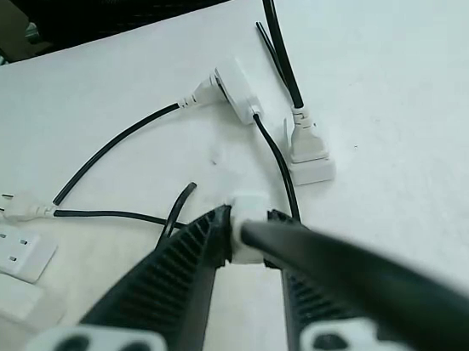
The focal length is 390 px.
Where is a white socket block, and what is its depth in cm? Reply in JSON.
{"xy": [19, 252], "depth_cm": 25.8}
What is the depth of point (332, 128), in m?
0.276
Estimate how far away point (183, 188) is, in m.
0.284
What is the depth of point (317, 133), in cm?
22.6
